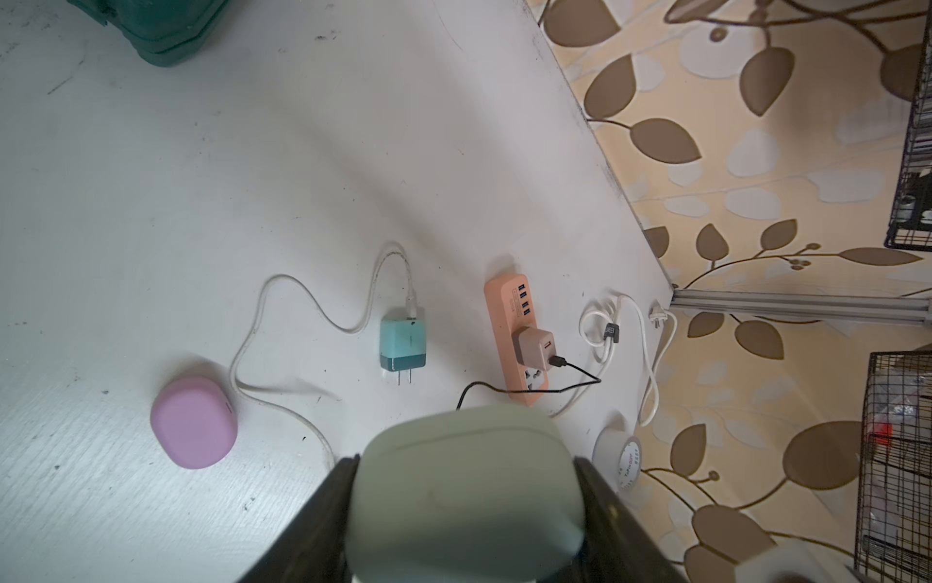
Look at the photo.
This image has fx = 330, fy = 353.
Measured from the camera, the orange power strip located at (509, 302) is 391 millimeters away.
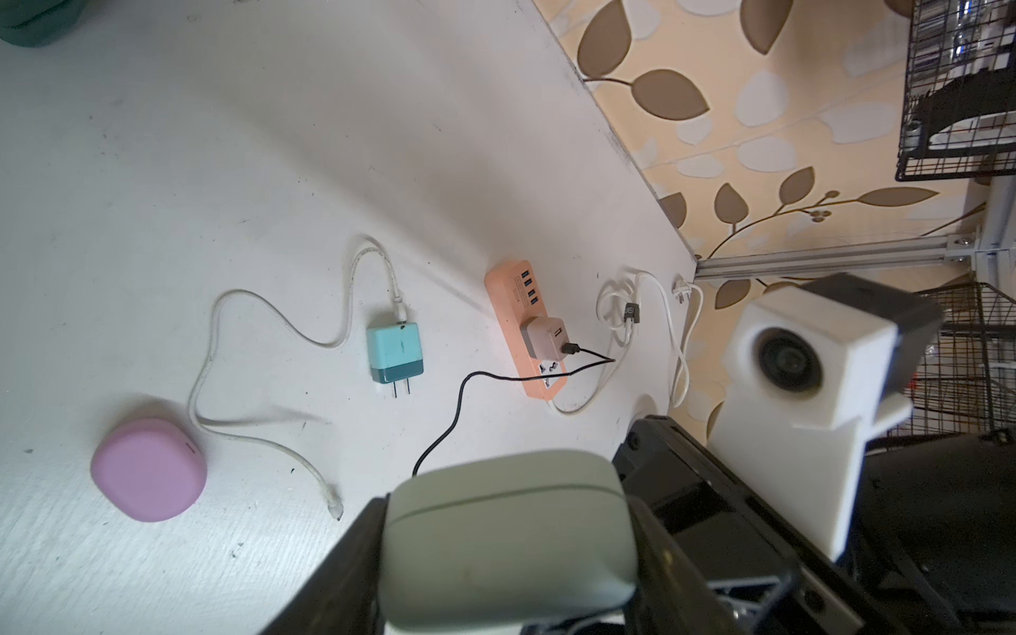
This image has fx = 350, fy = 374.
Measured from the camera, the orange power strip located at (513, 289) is 385 millimeters away.
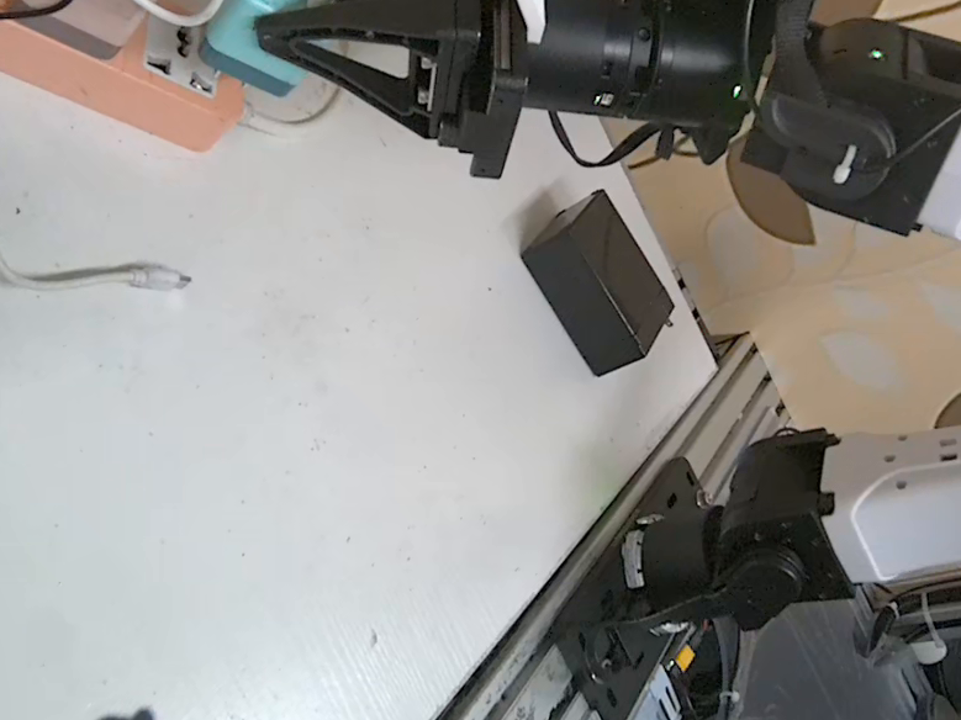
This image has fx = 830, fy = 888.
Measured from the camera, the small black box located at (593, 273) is 548 millimeters away.
